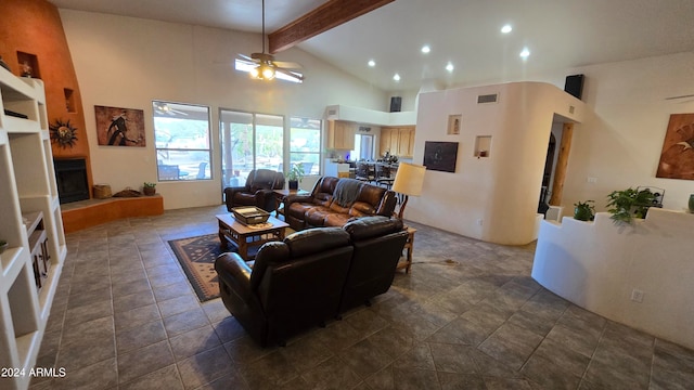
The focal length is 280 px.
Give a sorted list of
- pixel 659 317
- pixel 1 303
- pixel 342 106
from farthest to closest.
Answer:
pixel 342 106, pixel 659 317, pixel 1 303

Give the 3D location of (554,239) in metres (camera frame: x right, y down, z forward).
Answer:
(2.42, 0.52, 3.22)

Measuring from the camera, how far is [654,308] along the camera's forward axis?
249 centimetres

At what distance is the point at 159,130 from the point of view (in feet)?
19.2

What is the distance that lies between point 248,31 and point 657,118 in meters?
8.49

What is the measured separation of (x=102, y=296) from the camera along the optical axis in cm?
273

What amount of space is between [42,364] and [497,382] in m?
3.12

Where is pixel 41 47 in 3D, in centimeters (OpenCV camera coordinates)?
(-459, -222, 415)

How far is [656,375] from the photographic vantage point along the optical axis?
2.03 meters

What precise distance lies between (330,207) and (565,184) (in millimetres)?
5540

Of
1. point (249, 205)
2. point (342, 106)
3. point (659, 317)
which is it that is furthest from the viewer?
point (342, 106)

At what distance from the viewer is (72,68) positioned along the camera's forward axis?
4.73 m

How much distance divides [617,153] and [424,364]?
6405mm

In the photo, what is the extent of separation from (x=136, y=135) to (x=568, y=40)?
8381 mm

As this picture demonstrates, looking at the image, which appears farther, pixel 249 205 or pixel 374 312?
pixel 249 205

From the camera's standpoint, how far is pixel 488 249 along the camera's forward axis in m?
4.47

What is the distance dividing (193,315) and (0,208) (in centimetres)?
157

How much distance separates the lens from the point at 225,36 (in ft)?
20.3

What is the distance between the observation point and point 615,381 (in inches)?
77.1

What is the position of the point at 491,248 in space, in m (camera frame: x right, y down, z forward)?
(2.38, 0.88, 4.53)

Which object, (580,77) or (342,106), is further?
(342,106)

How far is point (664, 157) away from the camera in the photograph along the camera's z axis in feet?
16.7

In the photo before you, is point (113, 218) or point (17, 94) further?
point (113, 218)
